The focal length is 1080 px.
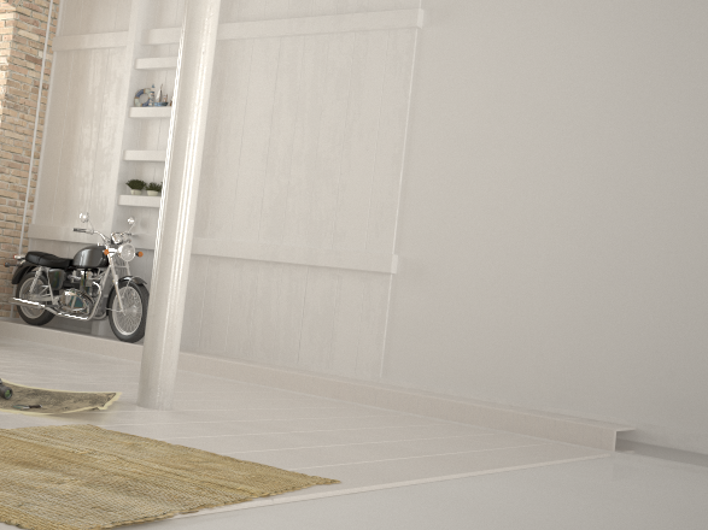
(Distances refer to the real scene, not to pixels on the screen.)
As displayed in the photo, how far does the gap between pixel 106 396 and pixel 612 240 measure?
4.33 metres

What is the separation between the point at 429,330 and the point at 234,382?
1.79 metres

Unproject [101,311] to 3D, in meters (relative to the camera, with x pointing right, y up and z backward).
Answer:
(-2.62, -0.51, -11.14)

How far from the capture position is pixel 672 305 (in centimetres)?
885

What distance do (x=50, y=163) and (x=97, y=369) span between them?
3.78m

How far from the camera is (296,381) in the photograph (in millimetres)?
9643

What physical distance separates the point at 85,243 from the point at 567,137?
530 cm

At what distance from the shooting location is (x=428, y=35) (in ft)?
32.7

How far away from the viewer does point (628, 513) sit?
18.9 ft

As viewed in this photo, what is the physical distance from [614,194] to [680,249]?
65 cm

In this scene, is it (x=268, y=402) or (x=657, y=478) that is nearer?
(x=657, y=478)

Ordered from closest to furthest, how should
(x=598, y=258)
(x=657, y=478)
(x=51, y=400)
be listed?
(x=51, y=400), (x=657, y=478), (x=598, y=258)

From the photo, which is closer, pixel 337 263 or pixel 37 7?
pixel 337 263

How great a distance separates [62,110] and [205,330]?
10.9 feet

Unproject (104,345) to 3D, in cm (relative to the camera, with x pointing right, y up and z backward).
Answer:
(-250, -83, -1073)

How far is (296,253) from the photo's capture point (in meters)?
10.3

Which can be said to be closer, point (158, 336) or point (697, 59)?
point (158, 336)

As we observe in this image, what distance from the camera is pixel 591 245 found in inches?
361

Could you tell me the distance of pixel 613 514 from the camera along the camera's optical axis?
18.5 feet

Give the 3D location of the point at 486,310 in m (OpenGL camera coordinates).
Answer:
(1.07, -0.37, -9.52)

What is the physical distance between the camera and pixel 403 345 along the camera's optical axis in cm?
984

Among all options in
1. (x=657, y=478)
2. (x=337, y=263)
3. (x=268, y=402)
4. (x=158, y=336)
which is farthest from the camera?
(x=337, y=263)

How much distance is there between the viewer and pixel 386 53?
10.1 metres
